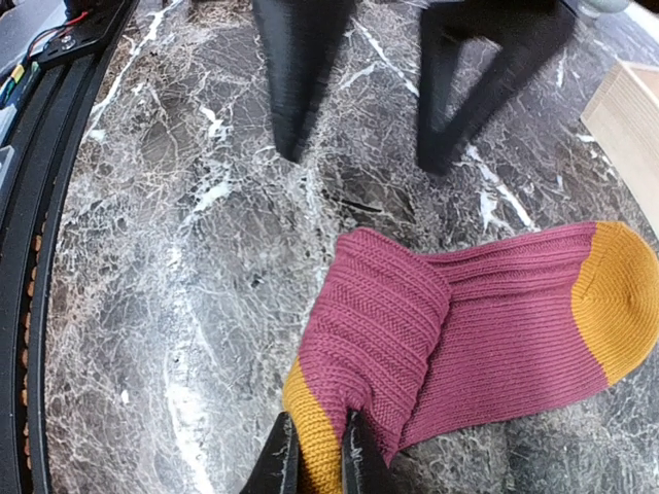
What left-right shift would put the TCP in line with the sock near x=520, y=326? I need it in cm. Answer in a sentence.
The left-right offset of the sock near x=520, y=326 with respect to the end effector is 7.5 centimetres to the right.

how far do the fingers have to go forward to get to the sock near x=520, y=326
I need it in cm. Answer in a sentence.
The remaining forward travel before the fingers are even with the sock near x=520, y=326 is 3.0 centimetres.

